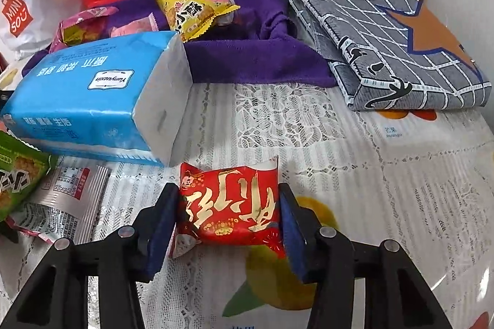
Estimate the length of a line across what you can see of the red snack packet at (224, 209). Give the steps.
Physical span: about 4.4 cm
Opposite edges: (184, 211), (279, 207)
Span in pixels = sqrt((279 - 184)^2 + (211 - 207)^2) = 95 px
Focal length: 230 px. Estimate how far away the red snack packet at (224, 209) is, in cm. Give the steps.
Distance = focal length * physical span / span in pixels = 230 * 4.4 / 95 = 10.7 cm
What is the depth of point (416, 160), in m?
0.12
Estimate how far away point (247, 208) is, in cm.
9.8
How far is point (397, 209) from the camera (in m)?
0.11
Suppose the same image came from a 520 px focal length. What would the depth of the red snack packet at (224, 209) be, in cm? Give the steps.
Distance = focal length * physical span / span in pixels = 520 * 4.4 / 95 = 24.1 cm
